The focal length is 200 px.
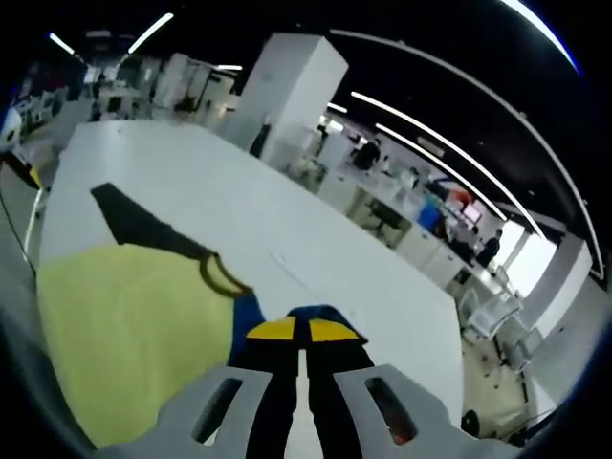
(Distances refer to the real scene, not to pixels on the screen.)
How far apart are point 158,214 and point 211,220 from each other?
0.161 metres

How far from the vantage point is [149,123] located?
110.2cm

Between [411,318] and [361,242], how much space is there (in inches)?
16.28

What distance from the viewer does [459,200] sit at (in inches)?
189.82

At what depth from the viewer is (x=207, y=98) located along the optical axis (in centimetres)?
442.7

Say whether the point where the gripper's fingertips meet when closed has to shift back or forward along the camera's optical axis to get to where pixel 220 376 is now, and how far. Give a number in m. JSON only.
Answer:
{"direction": "back", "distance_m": 0.075}

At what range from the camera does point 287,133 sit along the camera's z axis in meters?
2.770

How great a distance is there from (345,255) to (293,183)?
0.621m

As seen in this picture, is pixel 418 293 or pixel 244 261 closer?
pixel 244 261

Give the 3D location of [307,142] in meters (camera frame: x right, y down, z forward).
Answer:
(0.057, -1.158, 2.528)

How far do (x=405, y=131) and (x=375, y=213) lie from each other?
3.751 metres

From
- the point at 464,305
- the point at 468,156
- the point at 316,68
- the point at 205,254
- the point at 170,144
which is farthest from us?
the point at 468,156

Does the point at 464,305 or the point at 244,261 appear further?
the point at 464,305

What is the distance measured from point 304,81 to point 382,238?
2711 mm

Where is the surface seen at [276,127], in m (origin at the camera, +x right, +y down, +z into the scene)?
(-0.367, -1.432, 2.570)

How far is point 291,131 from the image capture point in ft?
9.046

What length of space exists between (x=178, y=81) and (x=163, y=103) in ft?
2.383

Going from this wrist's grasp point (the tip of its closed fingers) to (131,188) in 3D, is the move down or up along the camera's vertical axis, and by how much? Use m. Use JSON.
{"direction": "up", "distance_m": 0.186}

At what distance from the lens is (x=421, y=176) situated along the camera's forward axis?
5542 millimetres

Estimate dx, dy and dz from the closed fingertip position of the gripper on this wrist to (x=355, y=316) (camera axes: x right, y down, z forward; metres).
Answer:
(0.120, 0.163, 0.340)

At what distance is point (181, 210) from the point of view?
0.507 metres

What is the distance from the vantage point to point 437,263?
189.5 centimetres

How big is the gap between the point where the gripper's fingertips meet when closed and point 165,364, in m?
0.265

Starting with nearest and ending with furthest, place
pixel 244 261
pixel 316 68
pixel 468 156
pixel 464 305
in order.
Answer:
pixel 244 261
pixel 464 305
pixel 316 68
pixel 468 156

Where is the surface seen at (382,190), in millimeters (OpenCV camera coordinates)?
(915, -452, 2179)

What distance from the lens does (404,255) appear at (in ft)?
6.879

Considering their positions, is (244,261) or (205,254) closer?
(205,254)
